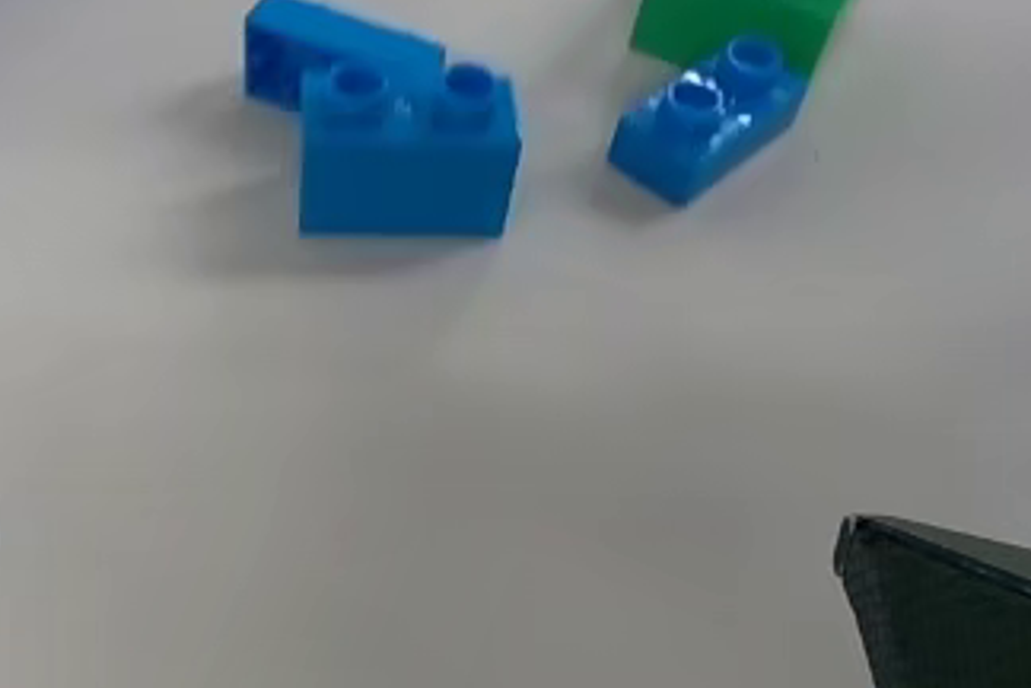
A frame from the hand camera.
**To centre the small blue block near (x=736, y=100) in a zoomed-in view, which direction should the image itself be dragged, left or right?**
left

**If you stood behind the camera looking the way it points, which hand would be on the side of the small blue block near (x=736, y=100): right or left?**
right

